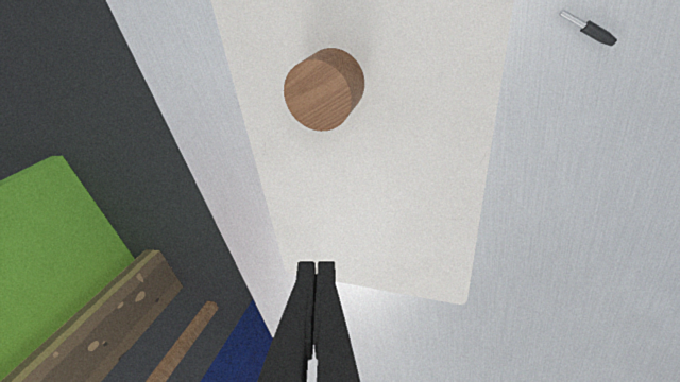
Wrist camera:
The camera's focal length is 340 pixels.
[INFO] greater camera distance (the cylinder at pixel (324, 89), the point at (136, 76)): the point at (136, 76)
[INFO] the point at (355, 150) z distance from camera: 31.9 centimetres
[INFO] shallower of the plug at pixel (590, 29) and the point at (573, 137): the plug at pixel (590, 29)
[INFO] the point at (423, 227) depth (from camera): 34.5 centimetres
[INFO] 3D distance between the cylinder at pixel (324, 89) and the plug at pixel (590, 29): 17.5 centimetres
